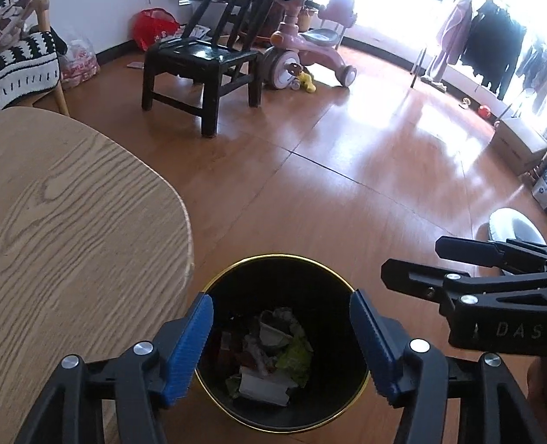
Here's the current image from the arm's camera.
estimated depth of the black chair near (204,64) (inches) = 30.1
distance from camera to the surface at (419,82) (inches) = 84.1
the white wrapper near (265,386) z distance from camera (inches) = 15.5
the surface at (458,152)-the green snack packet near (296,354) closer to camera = green snack packet near (296,354)
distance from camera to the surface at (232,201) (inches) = 29.8
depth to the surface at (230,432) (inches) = 15.8
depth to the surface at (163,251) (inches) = 5.9
